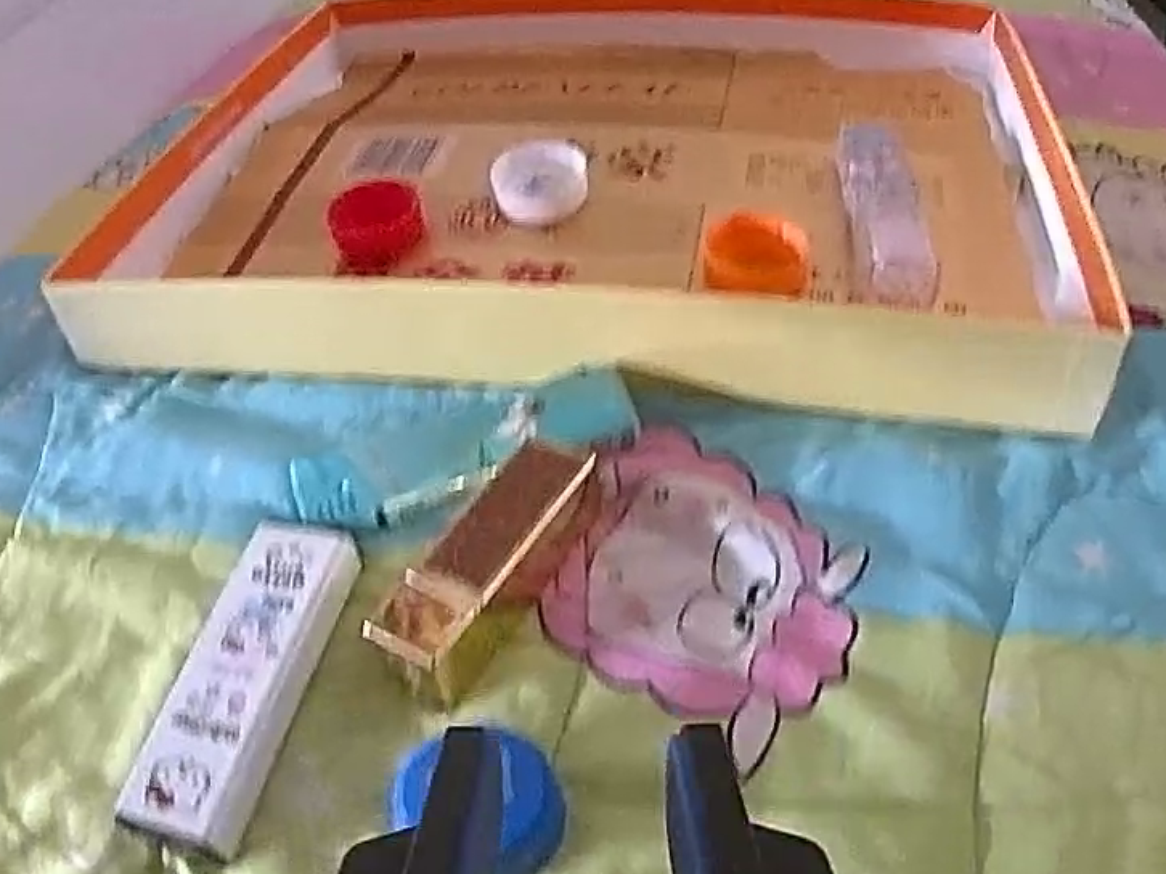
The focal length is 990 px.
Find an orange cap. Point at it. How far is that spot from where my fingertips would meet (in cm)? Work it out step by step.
Where the fingertips would meet: at (599, 772), depth ≈ 12.9 cm
Orange cap: at (757, 251), depth ≈ 28.2 cm
Forward = object depth − fingertip depth = 28.2 − 12.9 = 15.3 cm
Right of the fingertips ≈ 4.8 cm
Down from the fingertips ≈ -11.0 cm
Distance = √(forward² + right² + down²) = √(15.3² + 4.8² + (-11.0)²) = 19.4 cm
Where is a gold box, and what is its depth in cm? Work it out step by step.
Pixel: (484, 569)
Edge pixels: (453, 520), (539, 595)
Size in the image = √((539 − 453)² + (595 − 520)²) = 114 px
True size ≈ 2.4 cm
Distance from the camera = focal length × true size / size in the image = 990 × 2.4 / 114 = 20.8 cm
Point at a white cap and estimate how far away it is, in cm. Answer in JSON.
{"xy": [540, 179], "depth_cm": 30.9}
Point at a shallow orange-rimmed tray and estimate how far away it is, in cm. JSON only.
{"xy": [572, 344], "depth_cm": 24.2}
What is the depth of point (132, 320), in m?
0.265
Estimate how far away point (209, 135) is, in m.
0.338
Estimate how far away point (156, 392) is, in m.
0.273
